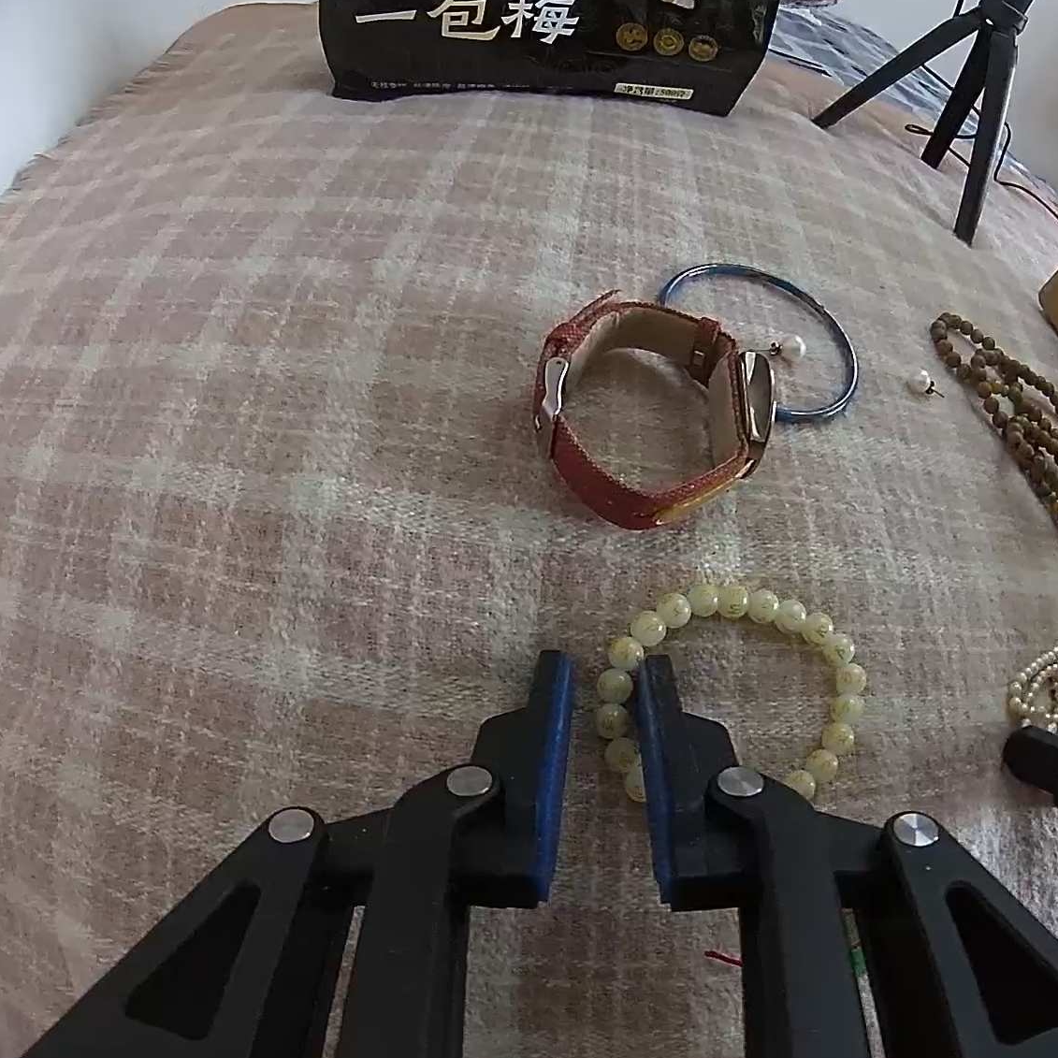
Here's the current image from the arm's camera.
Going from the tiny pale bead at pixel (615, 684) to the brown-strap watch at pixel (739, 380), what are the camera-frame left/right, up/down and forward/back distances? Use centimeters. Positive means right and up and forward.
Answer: (3.1, 6.8, 1.9)
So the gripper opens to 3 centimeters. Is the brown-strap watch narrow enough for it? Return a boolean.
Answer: False
